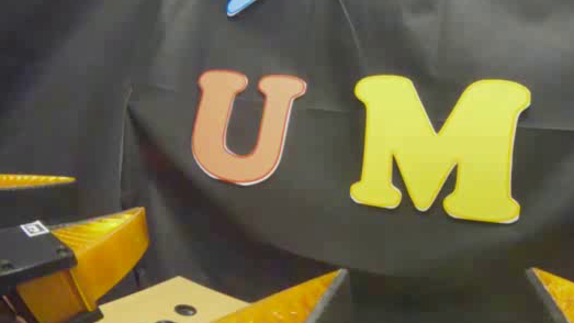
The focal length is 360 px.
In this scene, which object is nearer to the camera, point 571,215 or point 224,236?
point 571,215

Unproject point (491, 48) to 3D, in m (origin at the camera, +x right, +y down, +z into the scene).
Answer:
(0.378, -0.246, 0.556)

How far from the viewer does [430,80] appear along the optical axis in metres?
0.62

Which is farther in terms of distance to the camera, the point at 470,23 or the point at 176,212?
the point at 176,212

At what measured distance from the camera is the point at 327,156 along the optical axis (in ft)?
2.44

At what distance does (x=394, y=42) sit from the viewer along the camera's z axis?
670mm

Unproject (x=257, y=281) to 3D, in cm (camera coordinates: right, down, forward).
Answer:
(-10.1, 33.9, 85.7)

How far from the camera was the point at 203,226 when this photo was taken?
917 mm

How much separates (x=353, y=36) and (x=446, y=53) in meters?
0.21

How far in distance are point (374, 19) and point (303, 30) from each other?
18.3cm

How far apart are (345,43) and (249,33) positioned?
0.28m

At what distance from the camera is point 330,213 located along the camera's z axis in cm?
73.7

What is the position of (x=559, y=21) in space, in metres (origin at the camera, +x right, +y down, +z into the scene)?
(0.504, -0.311, 0.476)

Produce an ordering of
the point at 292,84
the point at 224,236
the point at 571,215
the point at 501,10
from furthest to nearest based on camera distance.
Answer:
the point at 224,236 > the point at 292,84 > the point at 501,10 > the point at 571,215

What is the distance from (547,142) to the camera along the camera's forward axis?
0.50m

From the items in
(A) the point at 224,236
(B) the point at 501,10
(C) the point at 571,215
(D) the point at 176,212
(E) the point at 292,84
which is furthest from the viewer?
(D) the point at 176,212

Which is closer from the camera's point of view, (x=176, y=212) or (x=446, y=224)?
(x=446, y=224)

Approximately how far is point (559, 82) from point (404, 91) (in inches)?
12.11

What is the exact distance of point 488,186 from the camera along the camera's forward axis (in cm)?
56.2

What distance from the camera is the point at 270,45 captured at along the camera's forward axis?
0.84 metres

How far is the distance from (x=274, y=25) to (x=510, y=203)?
2.353ft

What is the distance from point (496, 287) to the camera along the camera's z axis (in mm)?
580

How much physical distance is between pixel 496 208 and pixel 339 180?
0.32m
